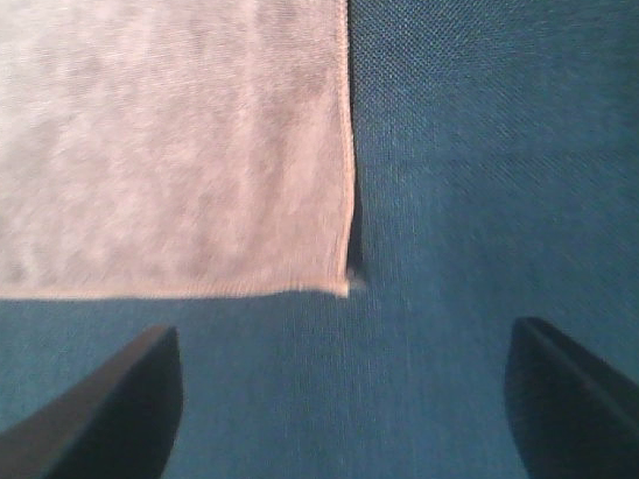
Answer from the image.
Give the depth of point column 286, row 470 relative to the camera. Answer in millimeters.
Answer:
288 mm
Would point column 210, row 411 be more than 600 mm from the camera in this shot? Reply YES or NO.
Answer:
NO
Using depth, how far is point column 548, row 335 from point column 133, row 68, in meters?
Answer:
0.266 m
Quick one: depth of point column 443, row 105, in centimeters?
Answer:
25.9 cm
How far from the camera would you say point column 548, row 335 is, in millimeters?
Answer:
107 mm
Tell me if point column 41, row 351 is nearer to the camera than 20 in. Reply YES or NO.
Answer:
YES
